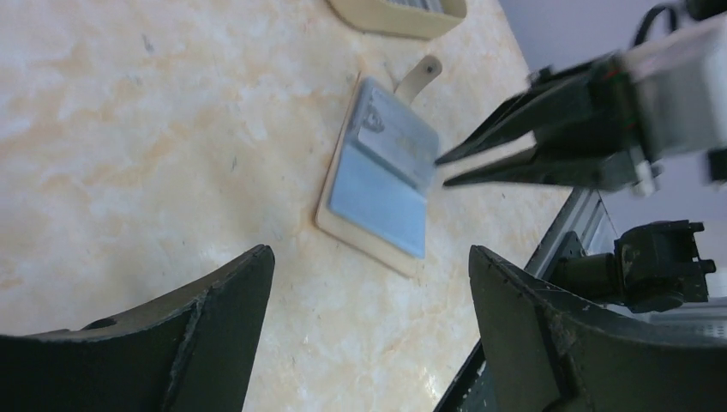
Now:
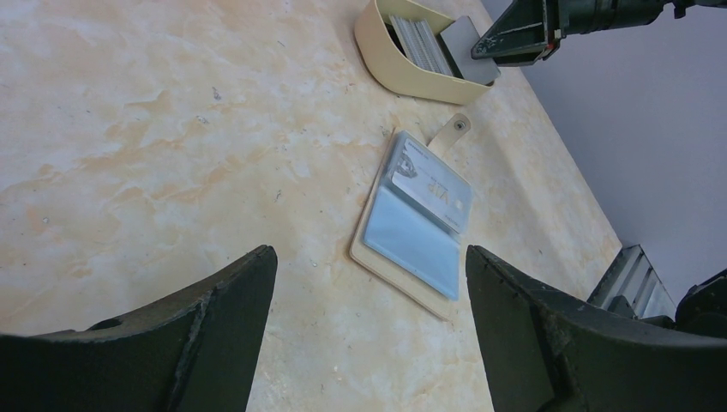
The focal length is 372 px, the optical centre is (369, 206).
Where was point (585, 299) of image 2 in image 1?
[541, 238]
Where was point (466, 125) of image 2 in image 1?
[437, 68]
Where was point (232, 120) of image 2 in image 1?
[171, 77]
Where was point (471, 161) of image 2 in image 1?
[439, 105]
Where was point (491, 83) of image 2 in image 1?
[465, 13]
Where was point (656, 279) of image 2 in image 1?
[603, 210]
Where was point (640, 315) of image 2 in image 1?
[586, 248]
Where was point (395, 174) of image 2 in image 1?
[361, 130]
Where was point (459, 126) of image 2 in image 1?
[429, 69]
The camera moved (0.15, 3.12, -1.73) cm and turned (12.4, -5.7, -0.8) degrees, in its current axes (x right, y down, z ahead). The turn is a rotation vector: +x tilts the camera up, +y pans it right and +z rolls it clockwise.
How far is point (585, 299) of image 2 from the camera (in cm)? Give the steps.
Match in image 1: (541, 238)
Lens distortion: small
With the camera's turn undone = (541, 238) rotated by (-12.4, 5.7, 0.8) degrees = (597, 329)
Disparity in y = 329 - 299 = 30 px
Pixels from centre = 329 - 206 = 123 px
Depth = (focal length · move down - pixels from centre · move ahead) / disparity = (372 · 3.12 - 123 · (-1.73)) / 30 = (1160.64 - (-212.79)) / 30 = 1373.43 / 30 = 45.8 cm
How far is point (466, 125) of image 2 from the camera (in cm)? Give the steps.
Match in image 1: (437, 68)
Lens distortion: small
With the camera's turn undone = (437, 68) rotated by (-12.4, 5.7, 0.8) degrees = (473, 153)
Disparity in y = 153 - 125 = 28 px
Pixels from centre = 153 - 206 = -53 px
Depth = (focal length · move down - pixels from centre · move ahead) / disparity = (372 · 3.12 - (-53) · (-1.73)) / 28 = (1160.64 - 91.69) / 28 = 1068.95 / 28 = 38.2 cm
